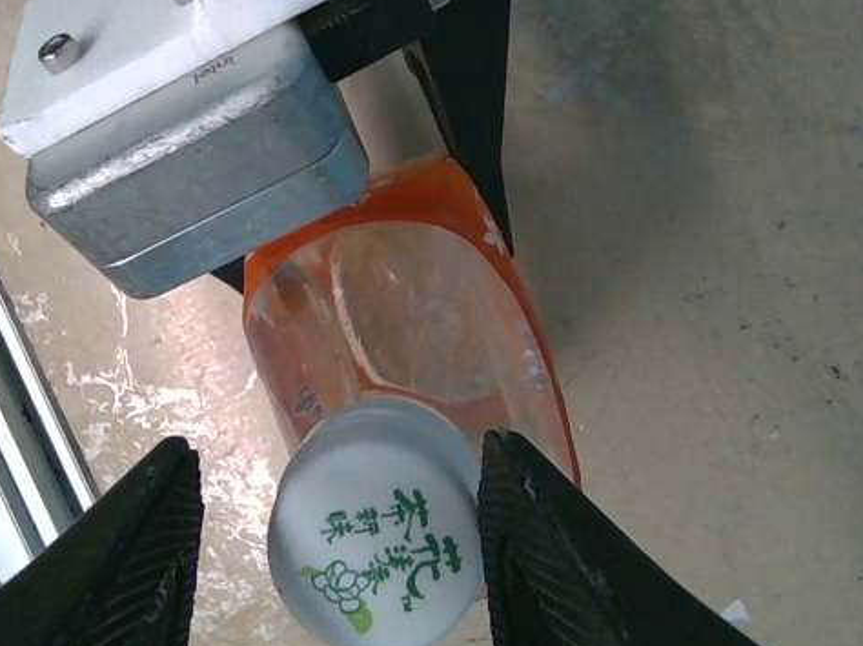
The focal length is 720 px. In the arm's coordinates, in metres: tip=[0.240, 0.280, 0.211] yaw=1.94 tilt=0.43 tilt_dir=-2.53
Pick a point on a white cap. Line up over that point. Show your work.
White cap: at (375, 565)
Where the gripper would land: (343, 462)
Offset right in the picture: about 0.004 m
Offset up in the picture: about -0.014 m
Picture right, in the arm's axes = (cos(yaw), sin(yaw)) = (cos(1.94), sin(1.94)) = (-0.361, 0.933)
Picture up, in the arm's axes = (-sin(yaw), cos(yaw)) = (-0.933, -0.361)
Move = offset right * picture right + offset up * picture up = 0.004 * (-0.361, 0.933) + (-0.014) * (-0.933, -0.361) = (0.012, 0.009) m
Goal = tip + move = (0.240, 0.280) + (0.012, 0.009) = (0.252, 0.289) m
Distance to move = sqrt(0.012^2 + 0.009^2) = 0.015 m
Lined up already (within 0.02 m)? 0.015 < 0.02, so yes
